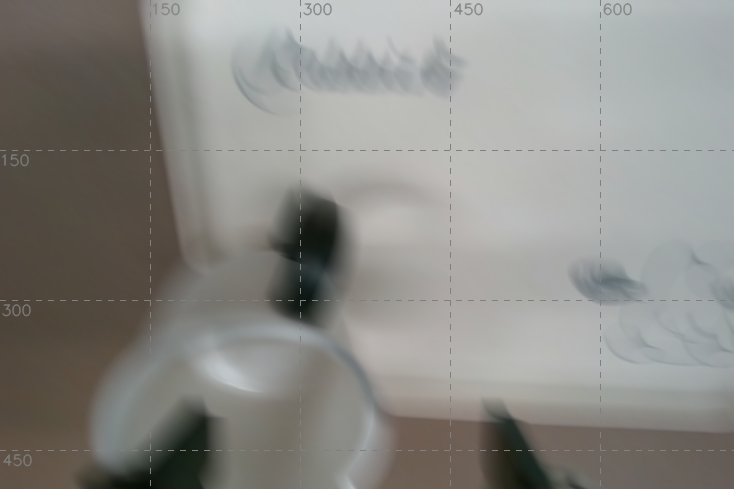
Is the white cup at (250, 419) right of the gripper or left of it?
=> Left.
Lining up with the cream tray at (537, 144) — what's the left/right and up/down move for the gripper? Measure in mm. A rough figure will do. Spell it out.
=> Right by seventy-seven millimetres; up by one hundred seven millimetres.
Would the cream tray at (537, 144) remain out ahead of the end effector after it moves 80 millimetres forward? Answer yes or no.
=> No.
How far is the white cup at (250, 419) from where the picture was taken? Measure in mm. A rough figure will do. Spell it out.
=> Two hundred twenty-three millimetres.
